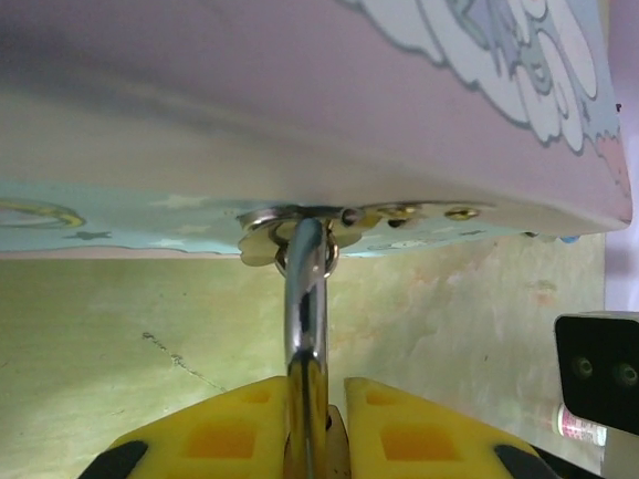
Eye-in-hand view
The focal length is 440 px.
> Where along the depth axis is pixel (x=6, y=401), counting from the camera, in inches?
3.6 inches
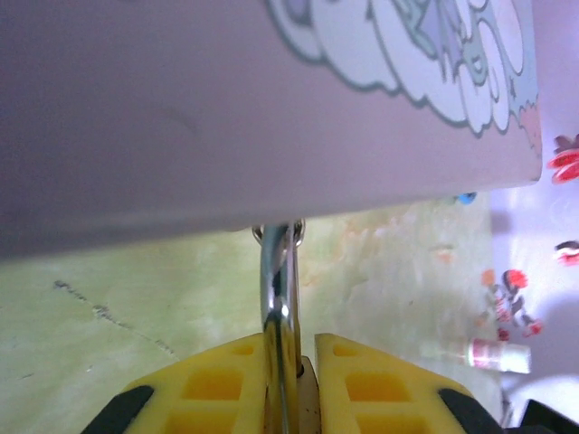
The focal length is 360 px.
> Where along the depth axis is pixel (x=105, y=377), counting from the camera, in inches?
3.4 inches
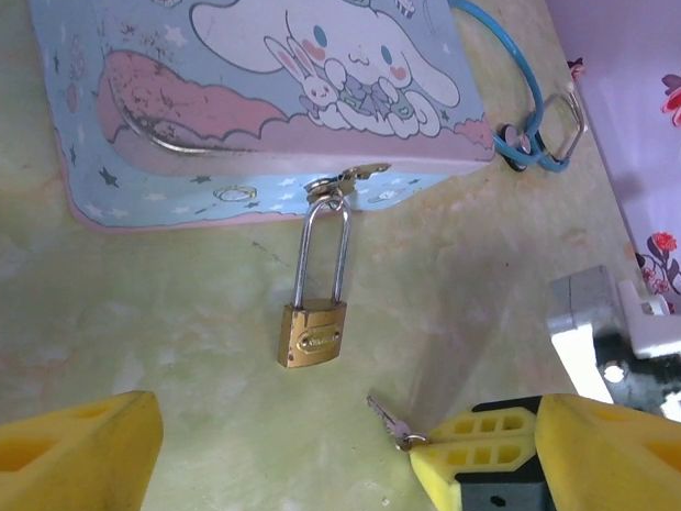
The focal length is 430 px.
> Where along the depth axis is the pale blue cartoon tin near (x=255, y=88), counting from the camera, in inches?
4.8 inches
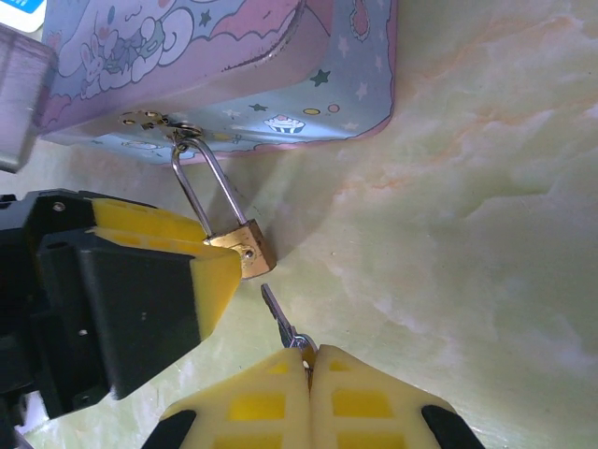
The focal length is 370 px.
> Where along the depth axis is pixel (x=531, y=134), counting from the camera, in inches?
5.0 inches
